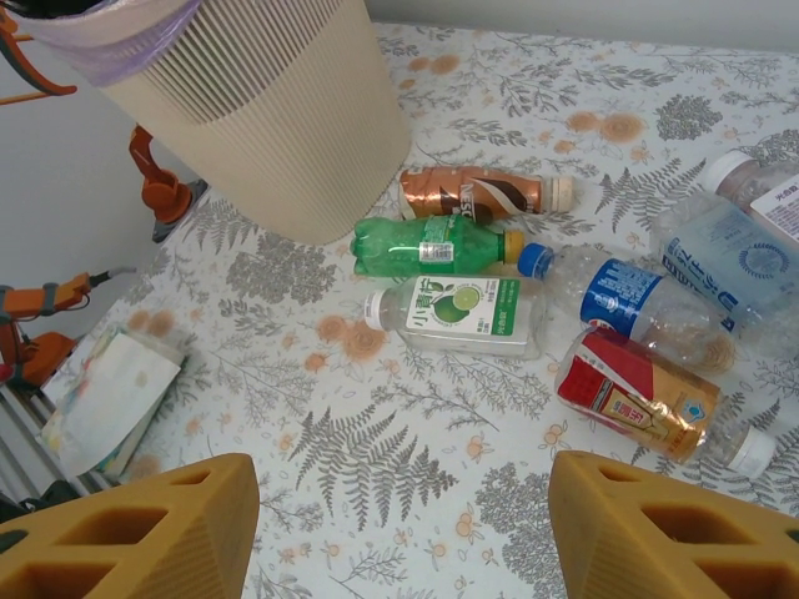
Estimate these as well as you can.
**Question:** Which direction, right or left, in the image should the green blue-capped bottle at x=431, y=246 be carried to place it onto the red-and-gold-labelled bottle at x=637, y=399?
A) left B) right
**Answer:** B)

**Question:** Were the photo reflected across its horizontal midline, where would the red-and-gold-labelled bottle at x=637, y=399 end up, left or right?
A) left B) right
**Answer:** B)

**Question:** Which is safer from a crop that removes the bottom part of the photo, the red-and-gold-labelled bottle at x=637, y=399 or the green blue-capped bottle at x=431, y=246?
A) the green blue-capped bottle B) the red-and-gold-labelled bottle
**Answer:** A)

